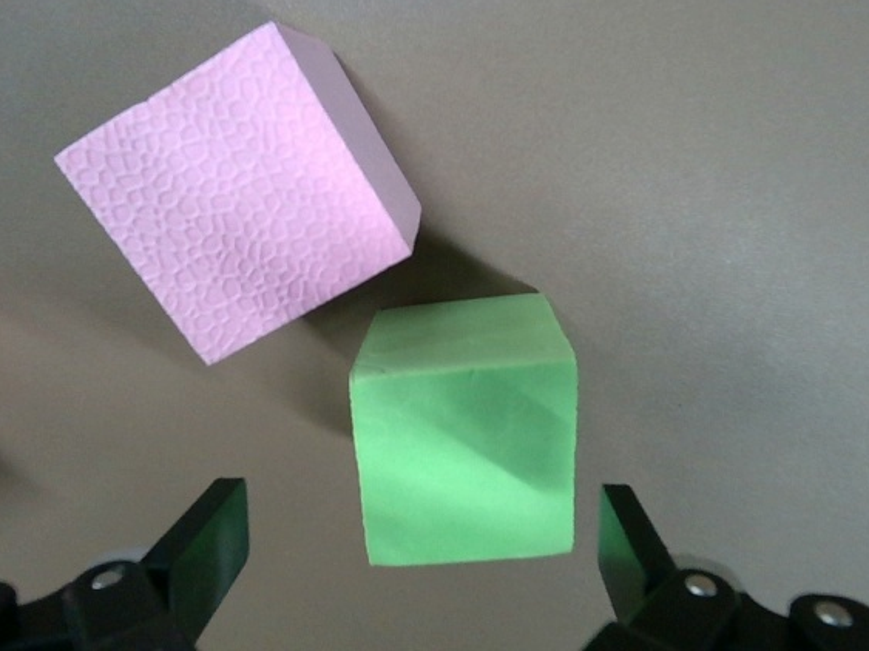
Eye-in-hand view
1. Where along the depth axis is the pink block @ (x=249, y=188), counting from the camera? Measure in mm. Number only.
133
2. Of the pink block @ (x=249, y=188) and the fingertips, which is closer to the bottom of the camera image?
the fingertips
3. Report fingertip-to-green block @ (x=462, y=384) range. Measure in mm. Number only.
42
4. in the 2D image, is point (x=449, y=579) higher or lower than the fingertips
lower
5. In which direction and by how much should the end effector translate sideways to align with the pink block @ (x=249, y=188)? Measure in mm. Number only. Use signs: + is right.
-37
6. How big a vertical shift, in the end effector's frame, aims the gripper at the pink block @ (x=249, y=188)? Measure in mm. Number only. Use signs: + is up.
+87
